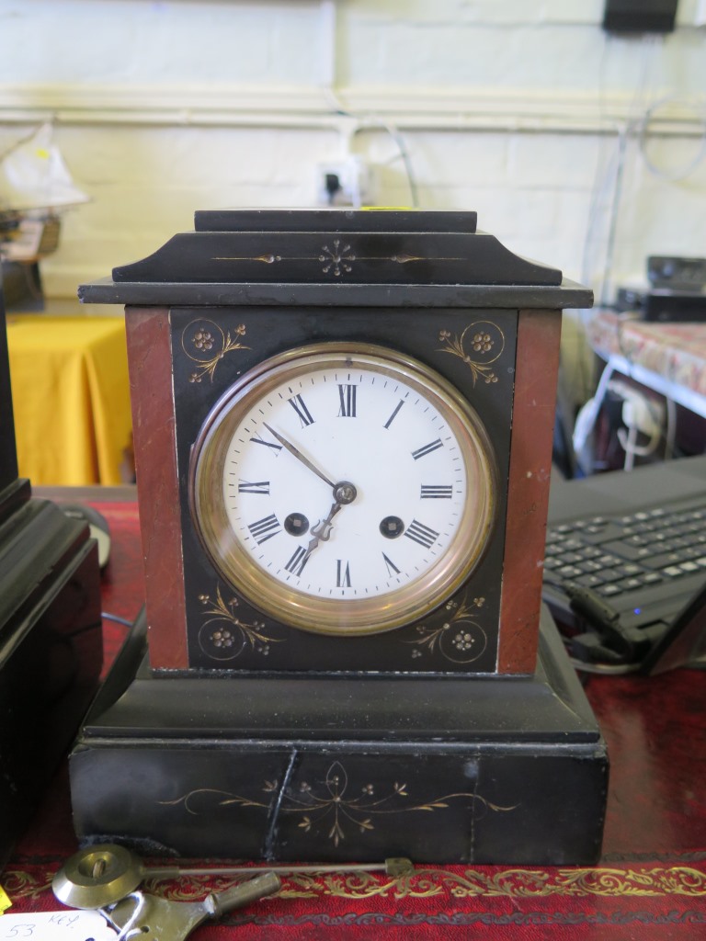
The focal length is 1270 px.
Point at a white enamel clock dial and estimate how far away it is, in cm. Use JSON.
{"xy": [344, 487], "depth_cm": 57.6}
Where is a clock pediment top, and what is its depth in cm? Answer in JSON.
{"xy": [335, 263], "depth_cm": 54.9}
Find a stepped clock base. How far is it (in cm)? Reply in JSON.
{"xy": [345, 766], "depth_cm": 56.6}
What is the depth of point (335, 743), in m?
0.566
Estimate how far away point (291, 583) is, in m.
0.589
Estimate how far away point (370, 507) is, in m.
0.583
